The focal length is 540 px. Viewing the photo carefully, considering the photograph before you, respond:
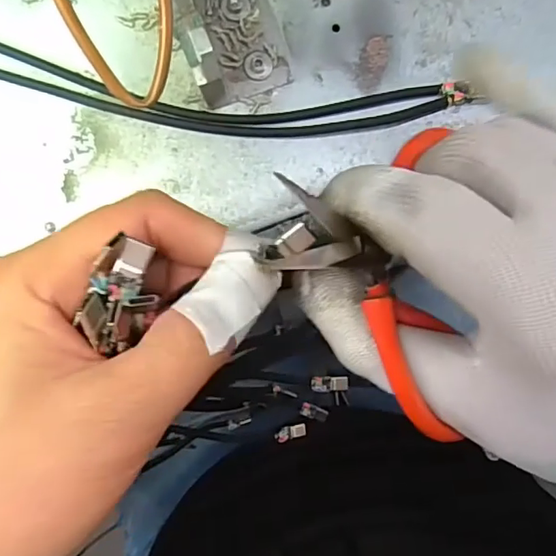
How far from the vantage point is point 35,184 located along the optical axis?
239mm

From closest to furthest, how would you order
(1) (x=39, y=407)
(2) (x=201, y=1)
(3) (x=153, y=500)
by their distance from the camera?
(1) (x=39, y=407), (2) (x=201, y=1), (3) (x=153, y=500)

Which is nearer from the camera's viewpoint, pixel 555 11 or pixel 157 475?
pixel 555 11

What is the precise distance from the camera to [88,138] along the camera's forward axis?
239mm

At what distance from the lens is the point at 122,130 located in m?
0.24

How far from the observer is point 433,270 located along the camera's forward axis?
12.5 centimetres

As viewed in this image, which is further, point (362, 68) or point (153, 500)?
point (153, 500)

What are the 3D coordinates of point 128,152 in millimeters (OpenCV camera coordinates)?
(-65, -55, 239)

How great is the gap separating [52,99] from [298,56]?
0.11 m

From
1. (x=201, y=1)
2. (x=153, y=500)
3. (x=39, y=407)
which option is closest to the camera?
(x=39, y=407)

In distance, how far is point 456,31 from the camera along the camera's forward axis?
0.23 metres

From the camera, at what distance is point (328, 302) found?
0.15 meters

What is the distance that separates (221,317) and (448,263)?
0.195 feet

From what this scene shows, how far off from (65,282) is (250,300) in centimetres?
5.1

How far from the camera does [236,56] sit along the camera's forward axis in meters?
0.23

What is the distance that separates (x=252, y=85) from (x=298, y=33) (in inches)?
1.28

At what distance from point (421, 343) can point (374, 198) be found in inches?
1.79

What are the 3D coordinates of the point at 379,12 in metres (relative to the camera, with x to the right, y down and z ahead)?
(0.046, -0.121, 0.236)

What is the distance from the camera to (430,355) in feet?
0.49

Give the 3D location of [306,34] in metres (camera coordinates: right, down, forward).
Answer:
(0.013, -0.110, 0.236)

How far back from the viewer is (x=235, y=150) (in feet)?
0.78

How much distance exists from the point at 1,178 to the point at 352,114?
0.506 ft

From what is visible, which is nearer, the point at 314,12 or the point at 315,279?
the point at 315,279
